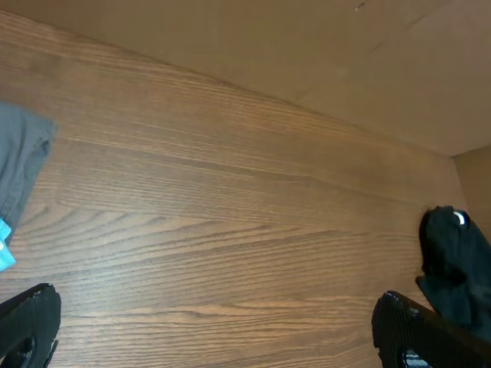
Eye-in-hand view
- Is the fabric at pixel 0,136 positioned to the left or right of the gripper in this frame?
- left
- how much further forward from the fingertips to the fabric at pixel 0,136
- roughly 225 mm
